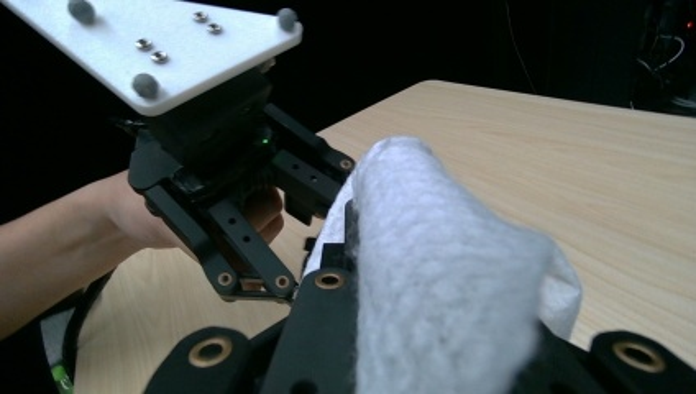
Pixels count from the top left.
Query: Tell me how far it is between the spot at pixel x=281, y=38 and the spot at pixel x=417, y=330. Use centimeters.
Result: 9.9 centimetres
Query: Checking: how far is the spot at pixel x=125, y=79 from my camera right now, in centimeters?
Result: 10.0 centimetres
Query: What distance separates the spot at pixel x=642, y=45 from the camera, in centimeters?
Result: 127.9 centimetres
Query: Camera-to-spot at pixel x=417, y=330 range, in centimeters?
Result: 5.8 centimetres
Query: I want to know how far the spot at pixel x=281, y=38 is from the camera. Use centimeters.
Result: 11.6 centimetres
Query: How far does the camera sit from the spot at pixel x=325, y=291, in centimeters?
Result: 7.1 centimetres
